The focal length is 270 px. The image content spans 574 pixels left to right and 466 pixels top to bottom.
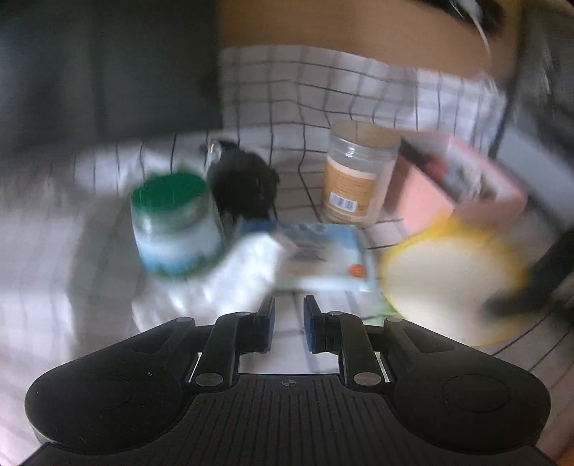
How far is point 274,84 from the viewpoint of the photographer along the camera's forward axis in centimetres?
34.6

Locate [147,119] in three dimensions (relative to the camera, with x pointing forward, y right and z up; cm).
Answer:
(23.9, -15.0, 12.6)

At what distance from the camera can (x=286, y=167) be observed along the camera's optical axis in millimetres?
363

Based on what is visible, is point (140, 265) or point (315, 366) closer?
point (315, 366)

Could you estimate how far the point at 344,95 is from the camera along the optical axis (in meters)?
0.369

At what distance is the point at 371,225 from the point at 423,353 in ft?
0.790

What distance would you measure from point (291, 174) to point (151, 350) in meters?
0.322

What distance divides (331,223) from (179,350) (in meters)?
0.226

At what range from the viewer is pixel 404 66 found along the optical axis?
1.154ft

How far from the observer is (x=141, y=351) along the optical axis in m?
0.066

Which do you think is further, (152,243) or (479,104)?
(479,104)

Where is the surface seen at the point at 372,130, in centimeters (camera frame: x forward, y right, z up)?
(25.8, 8.9, 11.3)

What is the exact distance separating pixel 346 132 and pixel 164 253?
202mm

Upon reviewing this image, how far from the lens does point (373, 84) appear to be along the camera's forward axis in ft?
1.166

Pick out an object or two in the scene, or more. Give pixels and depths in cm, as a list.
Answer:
- black plush toy (246,188): 25.4 cm
- green-lidded jar (174,224): 18.5 cm
- white sock (247,272): 20.7 cm
- blue wipes packet (323,254): 24.5 cm
- pink box (456,182): 29.5 cm
- checked cloth (315,86): 35.8 cm

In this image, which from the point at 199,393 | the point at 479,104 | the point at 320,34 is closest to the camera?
the point at 199,393

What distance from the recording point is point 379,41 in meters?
0.322

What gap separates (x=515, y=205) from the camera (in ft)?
0.866
